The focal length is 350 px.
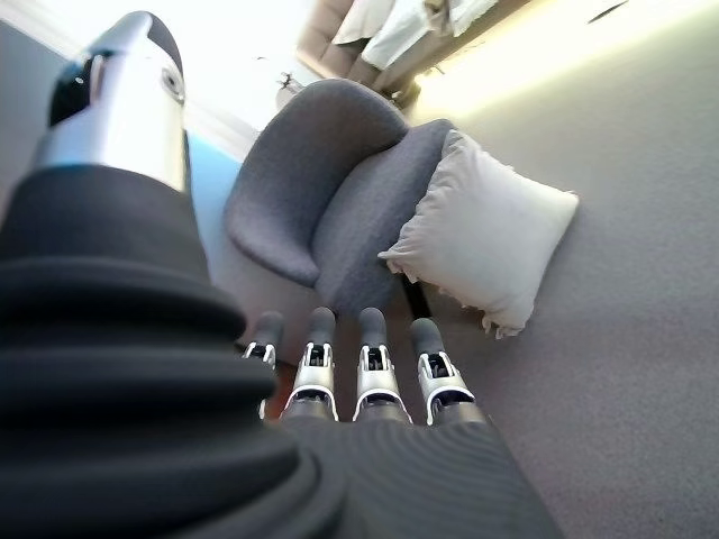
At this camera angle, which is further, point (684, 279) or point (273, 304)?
point (273, 304)

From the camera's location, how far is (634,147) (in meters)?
0.810

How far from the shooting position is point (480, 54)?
5.242 feet

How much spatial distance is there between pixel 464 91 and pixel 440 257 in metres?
1.176

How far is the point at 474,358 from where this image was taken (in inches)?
35.39

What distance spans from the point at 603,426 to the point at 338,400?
863 mm

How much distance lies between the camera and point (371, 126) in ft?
3.574

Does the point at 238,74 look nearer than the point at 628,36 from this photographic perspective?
No

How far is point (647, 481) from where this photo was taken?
535 mm

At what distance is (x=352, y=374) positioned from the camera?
131.2 cm

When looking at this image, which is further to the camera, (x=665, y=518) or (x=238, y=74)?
(x=238, y=74)

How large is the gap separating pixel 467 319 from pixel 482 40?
1.231m

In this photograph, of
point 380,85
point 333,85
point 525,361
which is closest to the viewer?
point 525,361

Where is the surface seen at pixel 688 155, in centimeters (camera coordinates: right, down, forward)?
(70.3, -19.0, 70.3)

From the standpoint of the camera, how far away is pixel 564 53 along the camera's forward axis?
46.05 inches

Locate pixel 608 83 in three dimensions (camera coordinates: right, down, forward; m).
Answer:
(0.740, -0.452, 0.958)

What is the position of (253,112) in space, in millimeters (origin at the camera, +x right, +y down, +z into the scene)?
(-535, -917, 2330)

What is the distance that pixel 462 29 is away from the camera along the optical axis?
1.485 metres

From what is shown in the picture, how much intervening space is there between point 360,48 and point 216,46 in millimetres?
911

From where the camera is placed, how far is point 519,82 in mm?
1304

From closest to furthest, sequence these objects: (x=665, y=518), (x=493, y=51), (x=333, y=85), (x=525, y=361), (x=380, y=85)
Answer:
(x=665, y=518) → (x=525, y=361) → (x=333, y=85) → (x=493, y=51) → (x=380, y=85)

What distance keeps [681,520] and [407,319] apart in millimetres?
756

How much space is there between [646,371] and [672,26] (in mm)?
858
